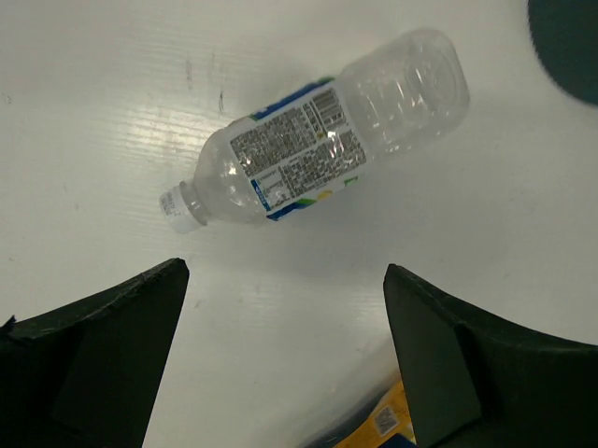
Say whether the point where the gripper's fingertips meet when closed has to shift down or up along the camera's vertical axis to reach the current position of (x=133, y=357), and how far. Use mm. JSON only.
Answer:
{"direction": "down", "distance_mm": 21}

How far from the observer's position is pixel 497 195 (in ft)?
0.95

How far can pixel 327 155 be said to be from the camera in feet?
0.68

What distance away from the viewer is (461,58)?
0.26 m

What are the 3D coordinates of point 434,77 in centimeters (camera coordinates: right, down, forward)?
(7.6, -8.4, 20.4)

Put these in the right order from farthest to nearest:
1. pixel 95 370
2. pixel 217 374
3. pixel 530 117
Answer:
pixel 217 374, pixel 530 117, pixel 95 370

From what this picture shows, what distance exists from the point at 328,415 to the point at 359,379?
1.80 inches

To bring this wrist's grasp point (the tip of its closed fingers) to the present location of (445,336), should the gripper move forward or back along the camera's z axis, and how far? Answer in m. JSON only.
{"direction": "back", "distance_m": 0.061}

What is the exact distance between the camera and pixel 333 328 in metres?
0.31

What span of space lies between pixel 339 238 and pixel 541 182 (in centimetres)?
16.8

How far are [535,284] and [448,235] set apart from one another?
97 mm

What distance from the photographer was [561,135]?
0.925 ft

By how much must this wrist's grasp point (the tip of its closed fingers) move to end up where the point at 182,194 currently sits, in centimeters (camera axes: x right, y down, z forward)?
(-6.6, -3.7, 7.8)

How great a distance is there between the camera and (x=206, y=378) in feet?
1.02

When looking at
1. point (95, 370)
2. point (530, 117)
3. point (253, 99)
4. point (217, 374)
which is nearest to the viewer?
point (95, 370)

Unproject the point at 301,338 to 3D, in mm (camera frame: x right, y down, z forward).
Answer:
(2, 93, 308)

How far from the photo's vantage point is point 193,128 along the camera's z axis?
0.26 m

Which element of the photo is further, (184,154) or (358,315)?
(358,315)

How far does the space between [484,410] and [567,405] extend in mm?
20

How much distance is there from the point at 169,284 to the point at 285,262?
0.16m

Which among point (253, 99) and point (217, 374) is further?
point (217, 374)

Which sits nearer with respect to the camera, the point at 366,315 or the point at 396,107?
the point at 396,107

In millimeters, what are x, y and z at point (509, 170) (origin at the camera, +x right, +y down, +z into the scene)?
(165, -45, 285)

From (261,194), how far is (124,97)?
126 millimetres

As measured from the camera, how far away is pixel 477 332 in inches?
3.06

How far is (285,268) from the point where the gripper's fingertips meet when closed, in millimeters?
142

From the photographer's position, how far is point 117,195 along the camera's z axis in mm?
265
